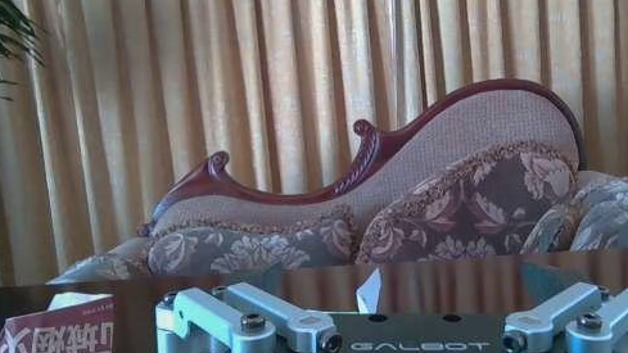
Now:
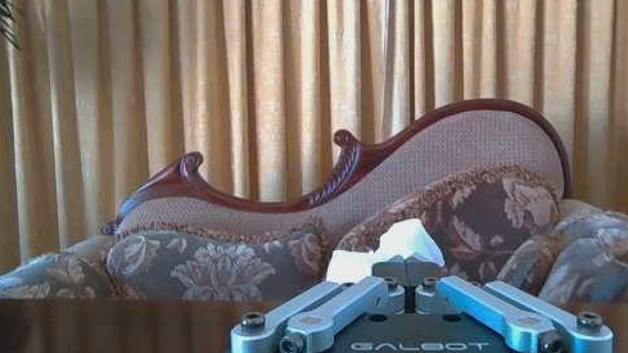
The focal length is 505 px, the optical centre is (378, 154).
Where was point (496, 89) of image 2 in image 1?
[504, 69]
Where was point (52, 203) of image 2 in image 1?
[83, 212]
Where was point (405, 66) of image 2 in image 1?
[414, 54]
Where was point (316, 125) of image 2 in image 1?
[332, 118]
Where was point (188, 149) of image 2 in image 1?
[210, 150]
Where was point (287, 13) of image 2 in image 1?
[296, 11]
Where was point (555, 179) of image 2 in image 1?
[570, 150]
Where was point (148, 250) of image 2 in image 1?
[187, 247]
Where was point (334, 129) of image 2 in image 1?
[351, 120]
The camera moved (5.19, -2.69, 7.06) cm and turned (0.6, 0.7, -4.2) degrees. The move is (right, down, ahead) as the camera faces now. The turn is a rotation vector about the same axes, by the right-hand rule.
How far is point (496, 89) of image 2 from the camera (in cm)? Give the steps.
Same point in image 1: (504, 69)
Lens distortion: small
Corrected for the turn = (504, 69) rotated by (-0.6, -0.7, 4.2) degrees = (503, 84)
Parallax in x = 503 - 496 = 7 px, too small to triangulate
Estimated depth ≈ 232.0 cm
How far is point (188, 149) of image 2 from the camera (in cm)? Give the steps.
Same point in image 1: (210, 150)
Lens distortion: small
Corrected for the turn = (210, 150) rotated by (-0.6, -0.7, 4.2) degrees = (204, 143)
Parallax in x = 204 - 188 = 16 px
Pixels from centre = 204 - 378 = -174 px
Depth = (focal length * move right - pixels from centre * move ahead) / parallax = (505 * 5.19 - (-174) * 7.06) / 16 = (2620.95 - (-1228.44)) / 16 = 3849.39 / 16 = 240.6 cm
